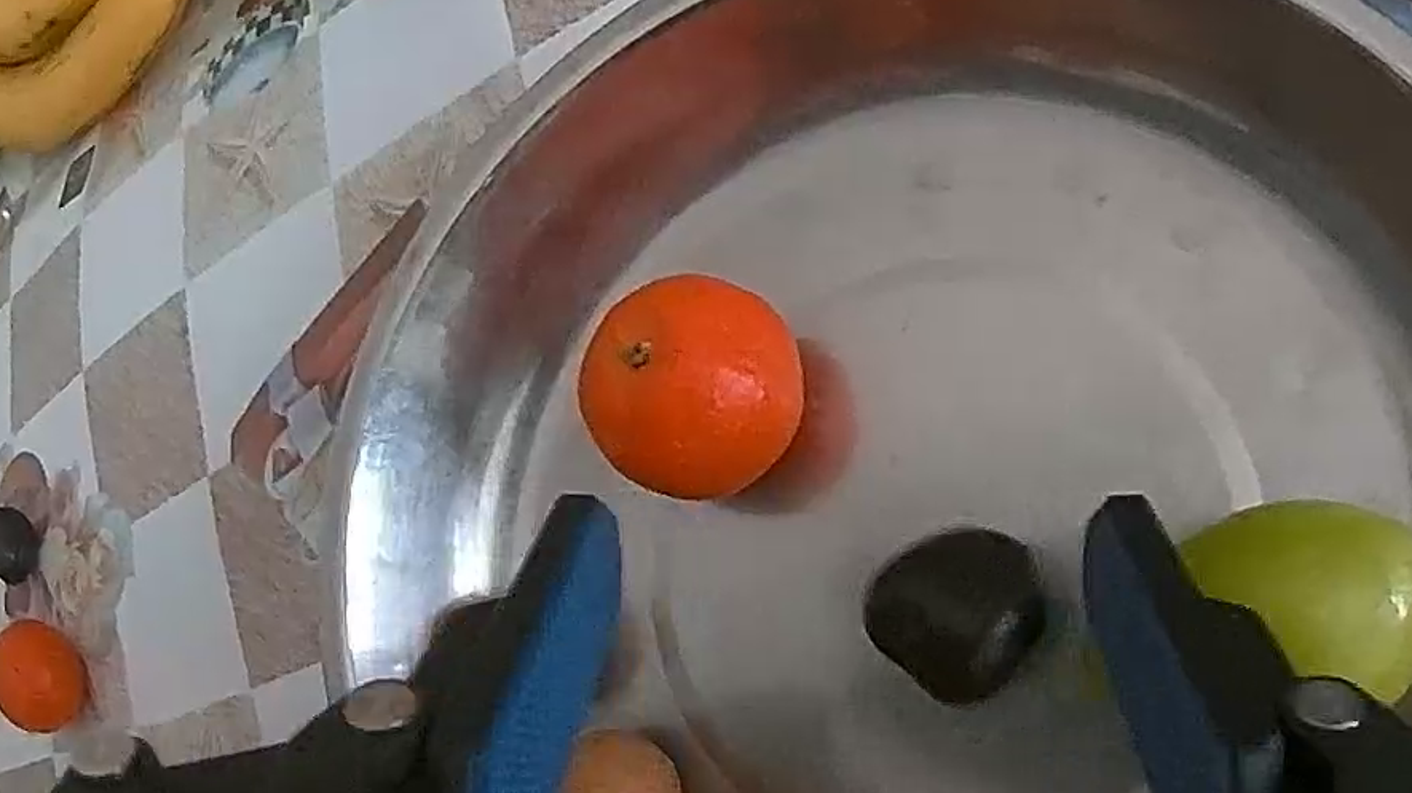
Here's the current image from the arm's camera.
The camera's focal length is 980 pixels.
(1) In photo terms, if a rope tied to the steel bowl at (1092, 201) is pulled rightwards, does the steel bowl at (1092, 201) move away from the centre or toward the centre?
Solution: away from the centre
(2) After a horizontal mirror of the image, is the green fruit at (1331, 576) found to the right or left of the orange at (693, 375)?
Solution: left
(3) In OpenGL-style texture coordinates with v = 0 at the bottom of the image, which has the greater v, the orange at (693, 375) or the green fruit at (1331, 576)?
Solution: the orange
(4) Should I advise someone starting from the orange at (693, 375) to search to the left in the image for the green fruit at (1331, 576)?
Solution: no
